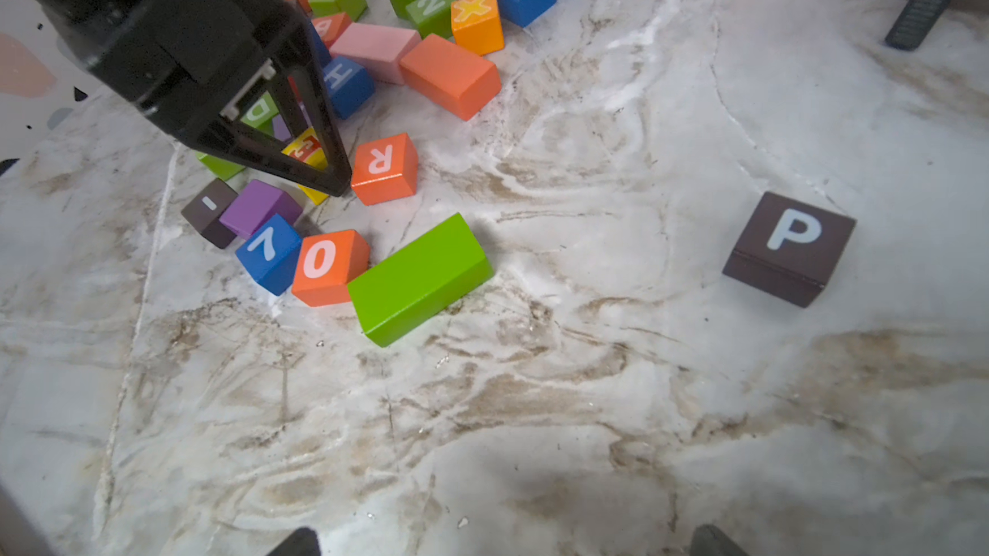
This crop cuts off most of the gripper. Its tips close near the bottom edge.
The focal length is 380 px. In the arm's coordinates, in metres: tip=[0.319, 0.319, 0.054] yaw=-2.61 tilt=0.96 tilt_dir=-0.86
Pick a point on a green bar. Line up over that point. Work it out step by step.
Green bar: at (420, 278)
Spot straight below the gripper: (536, 547)
Offset right in the picture ~ -0.043 m
Offset up in the picture ~ 0.094 m
Picture right, in the arm's axes = (cos(yaw), sin(yaw)) = (cos(-2.61), sin(-2.61)) = (-0.862, -0.507)
Picture up, in the arm's axes = (-sin(yaw), cos(yaw)) = (0.507, -0.862)
Move = offset right * picture right + offset up * picture up = -0.043 * (-0.862, -0.507) + 0.094 * (0.507, -0.862) = (0.085, -0.059) m
New position = tip + move = (0.319, 0.319) + (0.085, -0.059) = (0.404, 0.260) m
Distance to move = sqrt(0.085**2 + (-0.059)**2) = 0.103 m
Lined up before the move (within 0.02 m)? 0.103 >= 0.02, so no
